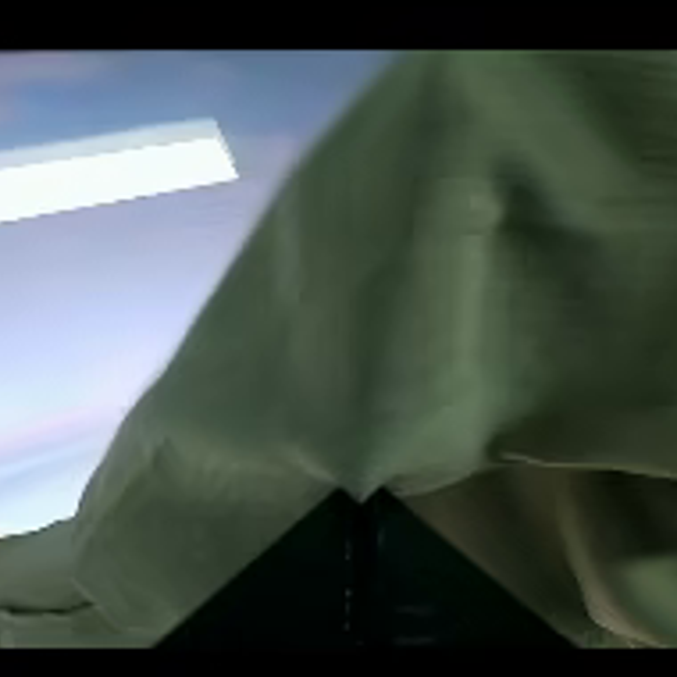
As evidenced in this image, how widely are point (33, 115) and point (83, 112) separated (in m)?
0.050

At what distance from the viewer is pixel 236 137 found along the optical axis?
91.7 cm

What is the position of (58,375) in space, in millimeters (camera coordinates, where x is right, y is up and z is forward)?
(-233, -31, 712)

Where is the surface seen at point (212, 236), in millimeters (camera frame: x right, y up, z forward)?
(-120, 97, 817)

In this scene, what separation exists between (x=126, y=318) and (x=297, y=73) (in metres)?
0.444

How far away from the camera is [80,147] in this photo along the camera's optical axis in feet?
2.699

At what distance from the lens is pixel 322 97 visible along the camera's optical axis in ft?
3.339

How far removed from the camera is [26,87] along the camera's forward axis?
2.773 ft

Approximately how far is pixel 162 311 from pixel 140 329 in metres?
0.028

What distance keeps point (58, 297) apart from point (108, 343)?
5.7 cm

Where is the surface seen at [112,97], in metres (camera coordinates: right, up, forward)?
(-0.231, 0.246, 0.882)

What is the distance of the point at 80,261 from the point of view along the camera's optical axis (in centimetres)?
74.3

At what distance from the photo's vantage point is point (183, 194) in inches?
32.91

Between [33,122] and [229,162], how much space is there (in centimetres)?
19.2

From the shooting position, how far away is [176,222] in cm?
81.1

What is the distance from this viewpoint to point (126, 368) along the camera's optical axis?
0.725m

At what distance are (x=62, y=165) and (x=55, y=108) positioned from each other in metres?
0.080

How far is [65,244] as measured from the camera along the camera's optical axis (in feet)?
2.453
